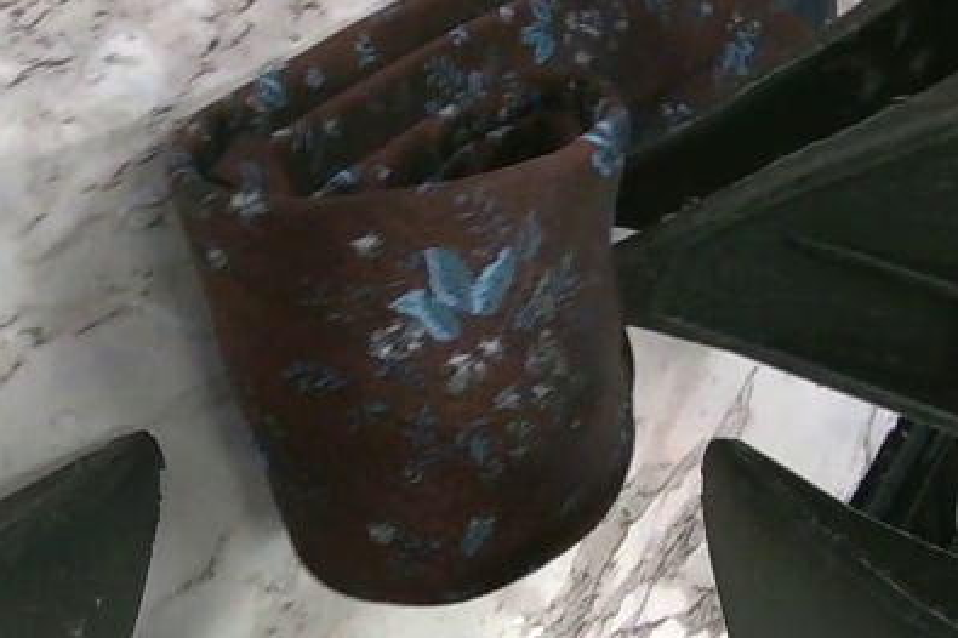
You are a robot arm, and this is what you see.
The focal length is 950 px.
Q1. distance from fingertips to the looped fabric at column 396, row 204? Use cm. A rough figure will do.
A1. 5cm

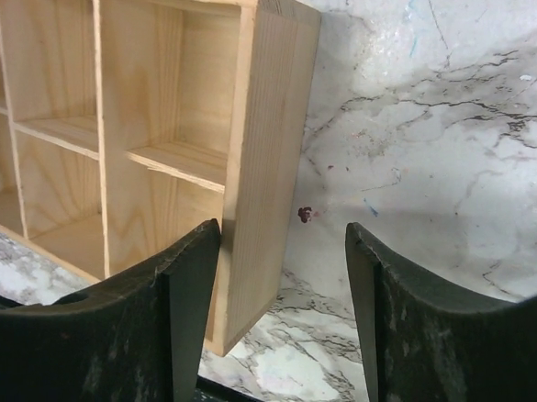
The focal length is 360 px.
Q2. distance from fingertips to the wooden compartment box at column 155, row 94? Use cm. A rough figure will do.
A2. 10cm

